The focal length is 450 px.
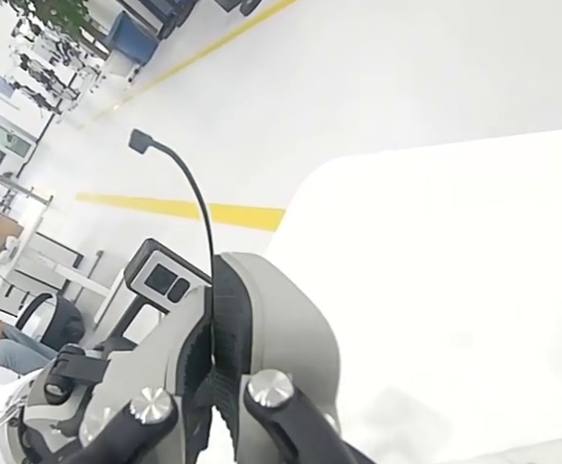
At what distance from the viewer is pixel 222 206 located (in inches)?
92.06

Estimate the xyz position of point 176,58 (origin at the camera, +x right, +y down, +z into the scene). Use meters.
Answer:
(-1.096, -1.720, 4.550)

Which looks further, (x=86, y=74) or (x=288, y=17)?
(x=86, y=74)

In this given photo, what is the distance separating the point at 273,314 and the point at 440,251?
12.22 inches

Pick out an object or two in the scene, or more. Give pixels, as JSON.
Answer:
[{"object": "slim black plastic zip tie", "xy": [197, 199]}]

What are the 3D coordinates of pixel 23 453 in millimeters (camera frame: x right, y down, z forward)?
(-152, 131, 226)

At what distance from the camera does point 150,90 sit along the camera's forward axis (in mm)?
4605

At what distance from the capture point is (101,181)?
4.143 metres

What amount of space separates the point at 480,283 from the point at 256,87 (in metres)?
2.673

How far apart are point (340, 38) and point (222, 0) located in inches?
69.10

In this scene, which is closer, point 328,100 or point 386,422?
point 386,422

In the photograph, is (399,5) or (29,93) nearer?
(399,5)

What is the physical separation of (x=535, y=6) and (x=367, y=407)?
1.669m

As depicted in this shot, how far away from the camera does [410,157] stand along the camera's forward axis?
468mm

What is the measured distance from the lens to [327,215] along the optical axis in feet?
1.657

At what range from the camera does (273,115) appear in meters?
2.482

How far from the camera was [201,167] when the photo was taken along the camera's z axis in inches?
109.97

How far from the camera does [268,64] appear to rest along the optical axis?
9.454 ft
